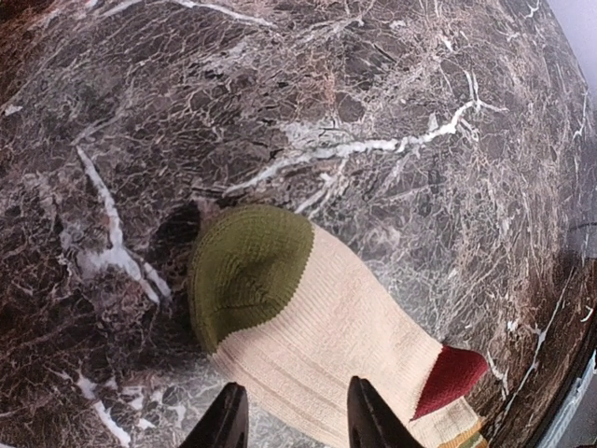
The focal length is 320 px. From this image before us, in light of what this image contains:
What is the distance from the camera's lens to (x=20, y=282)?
0.10m

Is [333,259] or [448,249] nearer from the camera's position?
[333,259]

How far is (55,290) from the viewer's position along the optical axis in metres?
0.10

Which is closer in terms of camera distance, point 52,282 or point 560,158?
point 52,282

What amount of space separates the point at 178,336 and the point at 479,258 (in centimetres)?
18.1

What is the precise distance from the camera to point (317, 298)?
13.3 centimetres

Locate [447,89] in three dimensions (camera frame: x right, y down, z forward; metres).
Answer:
(0.102, -0.089, 0.179)

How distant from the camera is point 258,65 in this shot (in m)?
0.14

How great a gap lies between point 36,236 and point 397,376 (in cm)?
18.0

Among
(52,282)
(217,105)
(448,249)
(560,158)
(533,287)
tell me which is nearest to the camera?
(52,282)

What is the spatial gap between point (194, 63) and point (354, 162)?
0.09 meters

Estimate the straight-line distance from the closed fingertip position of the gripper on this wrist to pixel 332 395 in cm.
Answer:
5.1

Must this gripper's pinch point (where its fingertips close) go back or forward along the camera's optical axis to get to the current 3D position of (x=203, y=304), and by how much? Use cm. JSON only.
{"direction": "forward", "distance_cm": 2.3}

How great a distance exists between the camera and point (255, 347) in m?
0.12

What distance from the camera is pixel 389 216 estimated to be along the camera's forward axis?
15.6cm

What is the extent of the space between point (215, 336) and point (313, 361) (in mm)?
45

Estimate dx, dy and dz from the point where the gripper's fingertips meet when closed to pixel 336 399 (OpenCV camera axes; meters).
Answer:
(0.019, 0.028, 0.041)

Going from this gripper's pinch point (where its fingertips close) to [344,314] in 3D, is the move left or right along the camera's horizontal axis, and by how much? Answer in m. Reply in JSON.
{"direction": "right", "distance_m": 0.022}

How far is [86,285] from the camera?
106mm

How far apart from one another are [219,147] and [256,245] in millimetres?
43

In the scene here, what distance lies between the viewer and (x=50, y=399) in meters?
0.10

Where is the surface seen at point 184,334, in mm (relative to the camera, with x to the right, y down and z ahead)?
(-43, 44, 119)

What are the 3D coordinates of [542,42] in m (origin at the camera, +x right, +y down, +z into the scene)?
(0.309, -0.224, 0.263)

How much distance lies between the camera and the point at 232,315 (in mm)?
119

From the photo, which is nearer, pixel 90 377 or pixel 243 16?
pixel 90 377

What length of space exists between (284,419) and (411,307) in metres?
0.09

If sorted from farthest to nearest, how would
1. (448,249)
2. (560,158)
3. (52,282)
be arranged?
1. (560,158)
2. (448,249)
3. (52,282)
